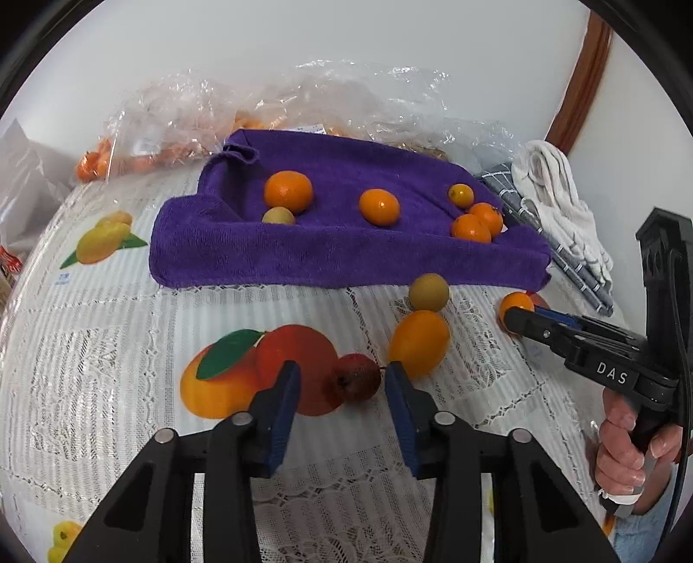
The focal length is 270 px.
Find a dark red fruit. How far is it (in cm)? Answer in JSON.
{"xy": [357, 374], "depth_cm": 11.7}
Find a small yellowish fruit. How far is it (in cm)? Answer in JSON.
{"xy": [280, 215], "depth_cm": 16.8}
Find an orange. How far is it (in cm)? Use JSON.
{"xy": [287, 188], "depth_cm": 18.8}
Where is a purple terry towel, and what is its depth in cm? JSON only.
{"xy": [210, 237], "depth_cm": 12.9}
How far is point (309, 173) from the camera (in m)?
0.26
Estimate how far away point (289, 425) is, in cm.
8.5
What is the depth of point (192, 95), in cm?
20.5
